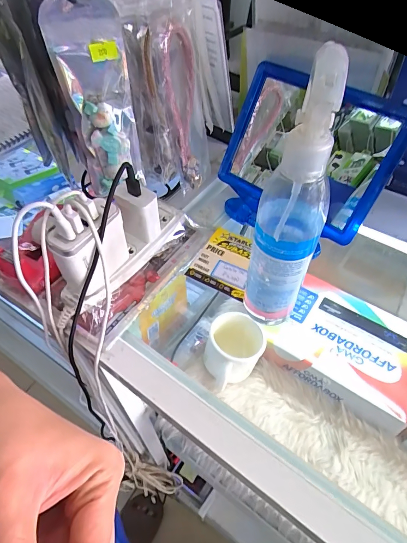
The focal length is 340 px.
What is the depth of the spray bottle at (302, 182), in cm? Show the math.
Edge pixels: (347, 52), (250, 314)
Actual size ≈ 20.0 cm
Size in the image = √((347 − 250)² + (314 − 52)²) = 279 px
Distance = focal length × actual size / size in the image = 340 × 20.0 / 279 = 24.4 cm
